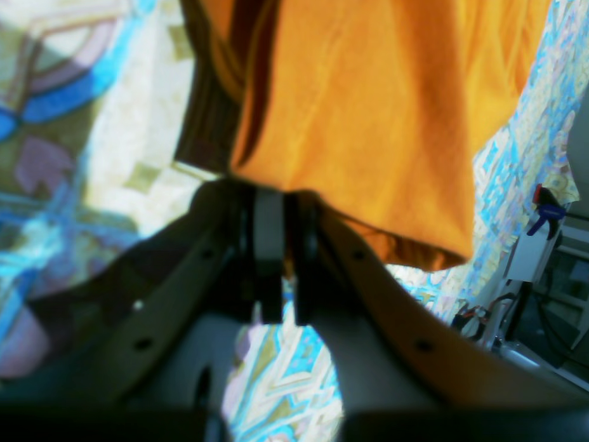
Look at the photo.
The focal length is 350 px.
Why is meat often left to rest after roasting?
So it keeps more juice
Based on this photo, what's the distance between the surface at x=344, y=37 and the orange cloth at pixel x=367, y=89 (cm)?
around 2 centimeters
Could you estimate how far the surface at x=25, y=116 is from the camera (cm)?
around 6 centimeters
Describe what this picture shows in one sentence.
A dark gripper is at the edge of a piece of orange fabric lying on a colourful patterned surface, with some equipment off to the right.
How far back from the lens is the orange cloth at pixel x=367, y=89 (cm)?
around 12 centimeters
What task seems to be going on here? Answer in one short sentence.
The gripper seems to be handling a piece of cloth, perhaps to fold it.
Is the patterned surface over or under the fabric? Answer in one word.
Under
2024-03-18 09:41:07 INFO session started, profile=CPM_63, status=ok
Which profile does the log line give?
CPM_63
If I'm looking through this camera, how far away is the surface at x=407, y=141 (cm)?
around 15 centimeters
